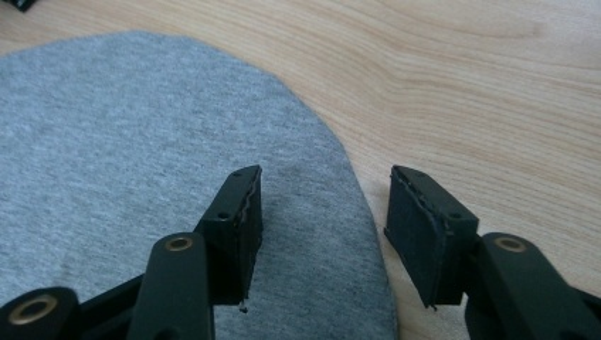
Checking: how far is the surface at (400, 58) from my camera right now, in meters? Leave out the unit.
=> 0.134
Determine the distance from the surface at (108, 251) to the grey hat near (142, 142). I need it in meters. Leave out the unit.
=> 0.044
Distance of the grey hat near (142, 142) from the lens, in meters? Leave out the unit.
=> 0.126
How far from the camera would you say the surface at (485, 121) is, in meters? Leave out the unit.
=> 0.121
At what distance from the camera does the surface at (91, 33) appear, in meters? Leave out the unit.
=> 0.153
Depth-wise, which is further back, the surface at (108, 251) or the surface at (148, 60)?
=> surface at (148, 60)
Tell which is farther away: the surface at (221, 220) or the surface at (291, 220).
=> surface at (291, 220)
